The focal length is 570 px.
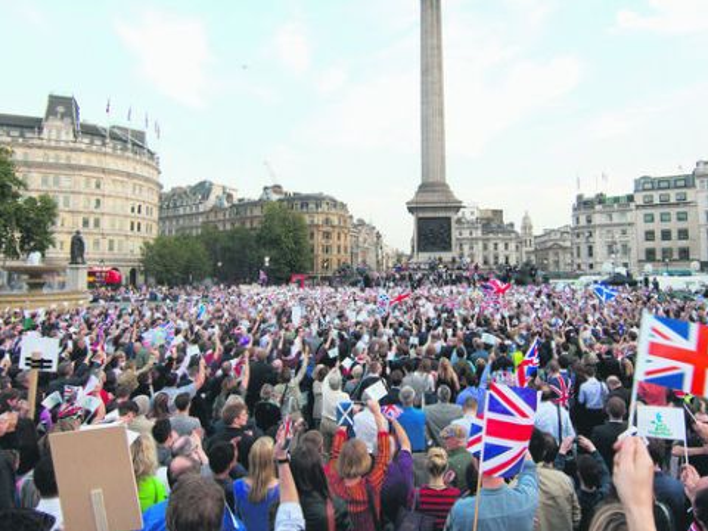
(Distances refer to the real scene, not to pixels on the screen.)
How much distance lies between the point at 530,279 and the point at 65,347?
40474mm

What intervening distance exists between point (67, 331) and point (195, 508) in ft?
55.6

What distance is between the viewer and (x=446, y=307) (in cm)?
2470

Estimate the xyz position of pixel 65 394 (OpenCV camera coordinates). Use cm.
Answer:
(-430, 192, 861)

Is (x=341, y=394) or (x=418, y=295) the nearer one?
(x=341, y=394)

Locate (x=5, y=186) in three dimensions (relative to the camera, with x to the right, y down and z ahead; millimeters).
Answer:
(-34740, -7893, 57076)

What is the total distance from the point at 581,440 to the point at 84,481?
419 centimetres

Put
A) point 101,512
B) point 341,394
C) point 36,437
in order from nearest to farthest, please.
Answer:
point 101,512 → point 36,437 → point 341,394

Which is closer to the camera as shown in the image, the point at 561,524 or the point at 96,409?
the point at 561,524

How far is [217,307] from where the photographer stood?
27.7 m

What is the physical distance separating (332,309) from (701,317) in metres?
14.3

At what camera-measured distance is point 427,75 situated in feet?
186

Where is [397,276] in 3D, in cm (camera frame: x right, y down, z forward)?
(391, 97, 5049)

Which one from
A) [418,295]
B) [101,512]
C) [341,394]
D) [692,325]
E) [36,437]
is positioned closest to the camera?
[101,512]

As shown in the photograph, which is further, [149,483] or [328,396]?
[328,396]

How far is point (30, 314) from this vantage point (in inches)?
933

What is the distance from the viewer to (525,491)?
3804 mm

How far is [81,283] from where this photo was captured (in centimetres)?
4011

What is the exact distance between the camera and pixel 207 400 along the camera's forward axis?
8.93 meters

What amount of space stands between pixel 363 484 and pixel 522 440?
57.0 inches

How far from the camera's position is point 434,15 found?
5741 cm

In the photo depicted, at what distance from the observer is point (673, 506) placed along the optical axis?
495 cm

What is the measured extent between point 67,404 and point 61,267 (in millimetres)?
32645
